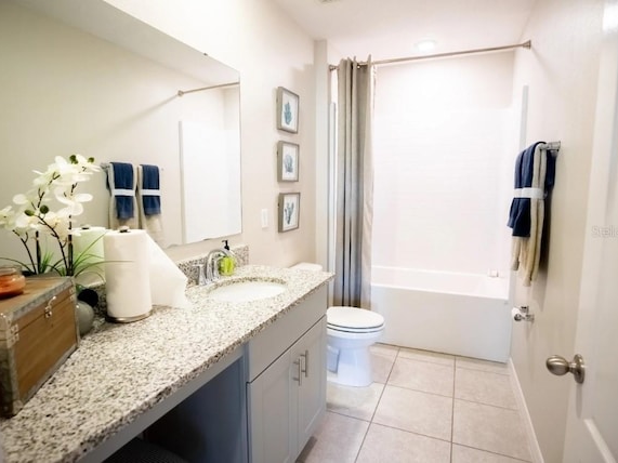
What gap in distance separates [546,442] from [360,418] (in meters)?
0.89

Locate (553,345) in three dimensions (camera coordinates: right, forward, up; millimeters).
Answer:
(1014, 1476, -473)

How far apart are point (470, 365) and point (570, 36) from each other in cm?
214

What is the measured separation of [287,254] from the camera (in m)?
2.48

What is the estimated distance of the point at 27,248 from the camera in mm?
1004

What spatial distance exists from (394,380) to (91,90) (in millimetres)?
2332

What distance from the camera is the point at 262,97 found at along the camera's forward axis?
2085 millimetres

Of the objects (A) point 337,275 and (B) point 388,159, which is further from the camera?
(B) point 388,159

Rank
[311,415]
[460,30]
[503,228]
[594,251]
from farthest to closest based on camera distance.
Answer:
1. [503,228]
2. [460,30]
3. [311,415]
4. [594,251]

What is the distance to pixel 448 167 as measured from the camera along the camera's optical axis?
11.0 ft

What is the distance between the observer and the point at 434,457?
5.67 feet

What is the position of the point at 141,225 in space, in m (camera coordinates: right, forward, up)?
(-0.66, 1.38, 0.02)

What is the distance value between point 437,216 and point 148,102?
2.80m

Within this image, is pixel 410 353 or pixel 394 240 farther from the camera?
pixel 394 240

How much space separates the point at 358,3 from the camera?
7.14 ft

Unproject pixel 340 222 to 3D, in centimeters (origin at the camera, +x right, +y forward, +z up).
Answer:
(25, 278, 7)

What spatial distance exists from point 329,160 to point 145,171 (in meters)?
1.65

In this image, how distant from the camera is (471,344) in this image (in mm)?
2711

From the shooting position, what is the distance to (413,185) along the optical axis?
3500mm

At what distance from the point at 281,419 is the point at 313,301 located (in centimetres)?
50

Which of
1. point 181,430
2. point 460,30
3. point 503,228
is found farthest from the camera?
point 503,228

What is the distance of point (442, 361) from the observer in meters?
2.67

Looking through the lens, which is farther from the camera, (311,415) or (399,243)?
(399,243)
